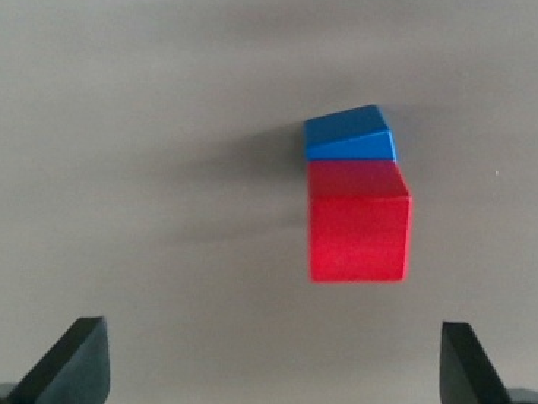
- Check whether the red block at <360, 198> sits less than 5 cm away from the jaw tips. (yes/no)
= no
